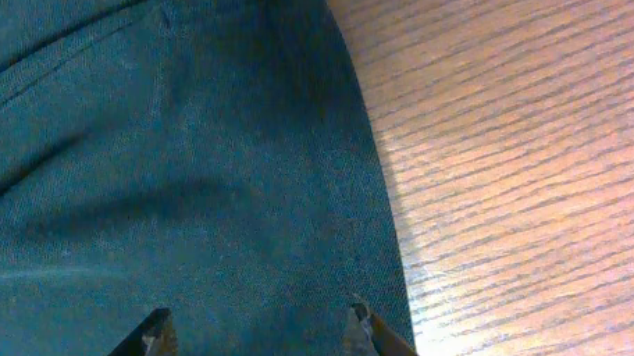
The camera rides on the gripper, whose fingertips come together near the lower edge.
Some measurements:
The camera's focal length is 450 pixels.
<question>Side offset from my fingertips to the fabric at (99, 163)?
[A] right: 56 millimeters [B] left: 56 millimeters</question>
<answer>B</answer>
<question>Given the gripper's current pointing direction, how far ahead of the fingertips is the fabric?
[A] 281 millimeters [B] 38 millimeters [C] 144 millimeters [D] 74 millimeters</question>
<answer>D</answer>
